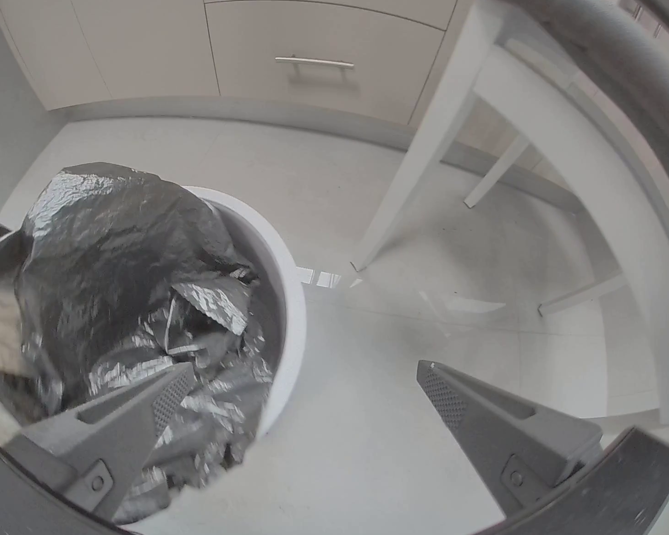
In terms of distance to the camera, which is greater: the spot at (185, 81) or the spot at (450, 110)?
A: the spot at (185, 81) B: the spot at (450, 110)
A
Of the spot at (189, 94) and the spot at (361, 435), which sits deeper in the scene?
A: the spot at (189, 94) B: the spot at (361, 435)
A
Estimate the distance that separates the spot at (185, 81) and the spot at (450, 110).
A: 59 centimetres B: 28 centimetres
A
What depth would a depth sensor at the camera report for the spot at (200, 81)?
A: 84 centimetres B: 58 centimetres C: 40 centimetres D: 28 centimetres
C
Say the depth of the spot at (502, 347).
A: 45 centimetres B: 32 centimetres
A
